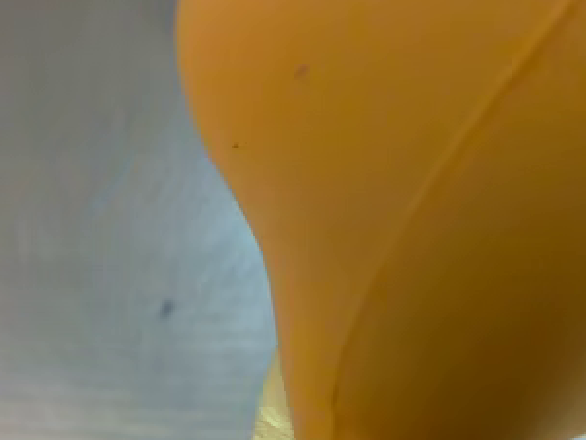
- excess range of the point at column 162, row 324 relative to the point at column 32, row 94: 2.8 centimetres
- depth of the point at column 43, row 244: 20.0 centimetres
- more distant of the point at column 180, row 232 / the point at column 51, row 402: the point at column 51, row 402
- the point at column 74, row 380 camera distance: 22.0 centimetres
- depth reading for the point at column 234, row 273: 19.9 centimetres
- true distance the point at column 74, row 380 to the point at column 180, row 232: 6.6 centimetres
